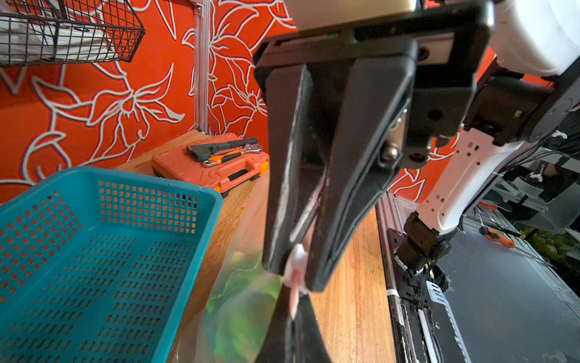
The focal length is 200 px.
Please compare point <372, 260> and point <349, 54> and say which is nearer to the camera.
Point <349, 54>
Where in the image do you see a teal basket, and how far from the camera (in centimetres)?
<157, 180>, 37.2 centimetres
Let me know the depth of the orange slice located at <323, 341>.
There isn't an orange slice in this view.
